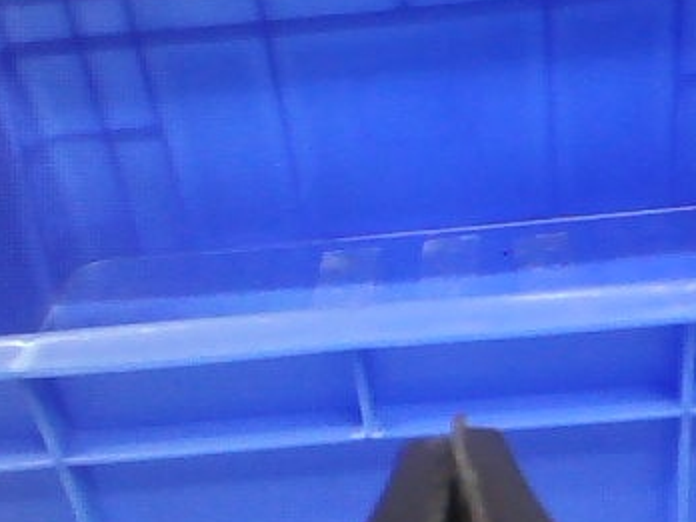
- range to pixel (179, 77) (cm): 49.5
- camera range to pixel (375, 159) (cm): 50.8
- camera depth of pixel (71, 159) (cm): 52.3
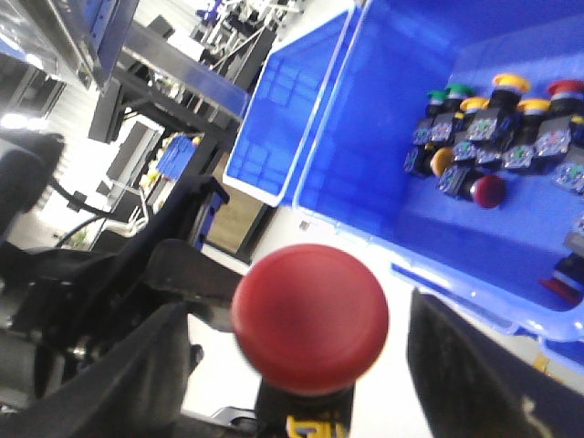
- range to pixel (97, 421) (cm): 6.8
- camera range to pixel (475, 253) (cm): 50.2
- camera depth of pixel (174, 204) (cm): 18.1
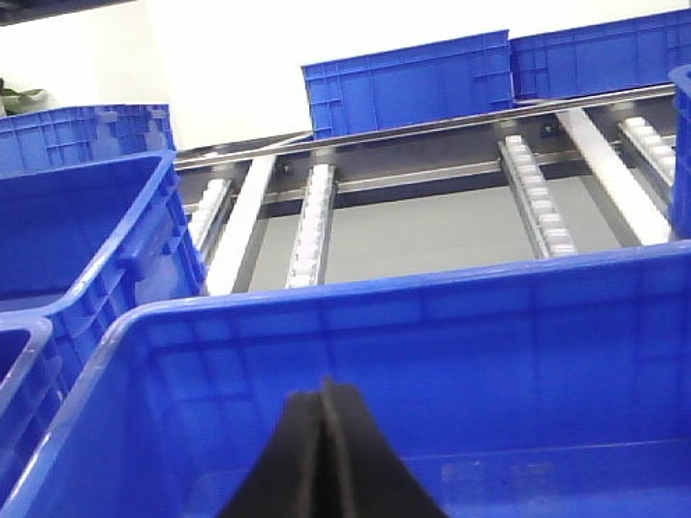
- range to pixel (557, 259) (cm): 43.5
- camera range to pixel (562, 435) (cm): 49.4
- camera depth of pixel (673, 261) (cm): 42.1
